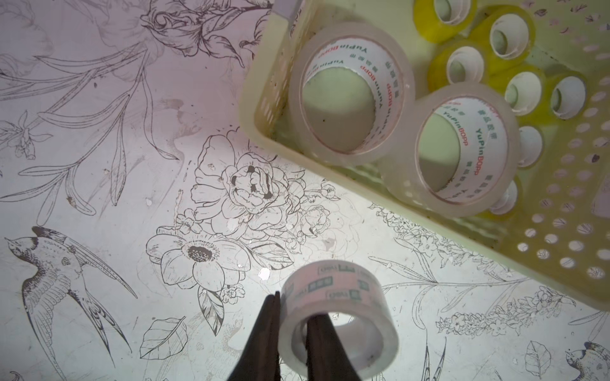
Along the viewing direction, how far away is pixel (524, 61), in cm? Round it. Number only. 21
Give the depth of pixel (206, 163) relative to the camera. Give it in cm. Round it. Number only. 20
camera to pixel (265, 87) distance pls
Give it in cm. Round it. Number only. 12
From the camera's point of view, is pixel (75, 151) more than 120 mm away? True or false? True
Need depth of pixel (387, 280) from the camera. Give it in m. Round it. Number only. 0.23
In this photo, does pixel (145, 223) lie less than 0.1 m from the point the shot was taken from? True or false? False
